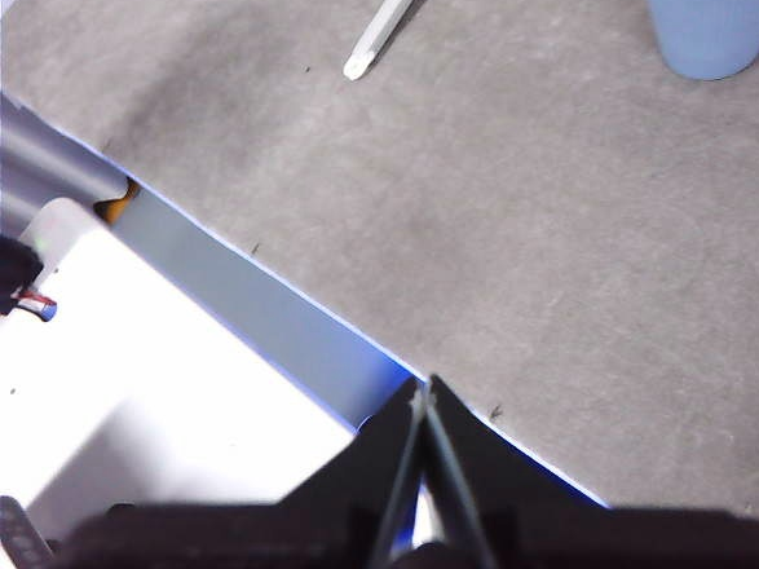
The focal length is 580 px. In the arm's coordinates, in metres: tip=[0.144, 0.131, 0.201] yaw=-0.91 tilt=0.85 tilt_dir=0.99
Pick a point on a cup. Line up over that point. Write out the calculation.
Cup: pixel (713, 21)
Spot straight below the gripper: (548, 477)
Gap right in the picture ≈ 0.108 m
Gap up in the picture ≈ 0.209 m
Picture right, in the arm's axes = (cos(yaw), sin(yaw)) = (cos(-0.91), sin(-0.91)) = (0.614, -0.790)
Picture up, in the arm's axes = (-sin(yaw), cos(yaw)) = (0.790, 0.614)
Move = gap right * picture right + gap up * picture up = 0.108 * (0.614, -0.790) + 0.209 * (0.790, 0.614) = (0.231, 0.043) m
Goal = tip + move = (0.144, 0.131) + (0.231, 0.043) = (0.375, 0.174) m
Length of the move = sqrt(0.231^2 + 0.043^2) = 0.235 m
Lined up to begin with (within 0.02 m)? 0.235 >= 0.02, so no
